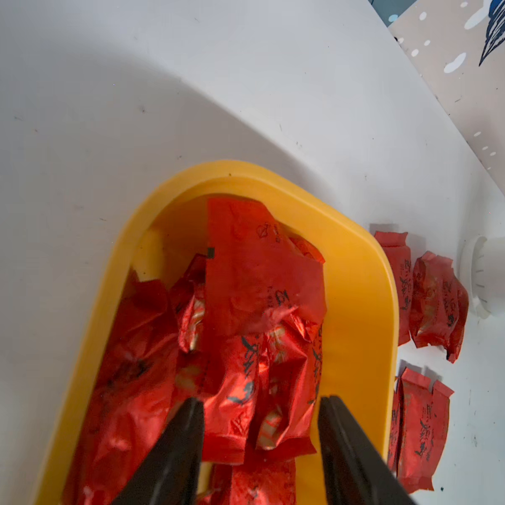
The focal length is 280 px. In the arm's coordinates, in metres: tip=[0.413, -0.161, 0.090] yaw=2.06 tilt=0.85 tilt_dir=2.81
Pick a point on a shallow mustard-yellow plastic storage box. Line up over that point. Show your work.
Shallow mustard-yellow plastic storage box: pixel (357, 300)
Going straight down, the gripper lands at: (233, 389)
Offset right in the image ≈ 0.103 m
Offset up in the image ≈ 0.023 m
Image right, in the arm's axes = (cos(yaw), sin(yaw)) = (cos(2.06), sin(2.06)) = (-0.470, 0.883)
Image up, in the arm's axes = (-sin(yaw), cos(yaw)) = (-0.883, -0.470)
Move = offset right × image right + offset up × image up = 0.103 × (-0.470, 0.883) + 0.023 × (-0.883, -0.470) = (-0.069, 0.080) m
New position = tip + move = (0.413, -0.161) + (-0.069, 0.080) = (0.344, -0.081) m
Length of the move = √((-0.069)² + 0.080²) = 0.106 m
Lined up already (within 0.02 m)? 0.106 ≥ 0.02, so no
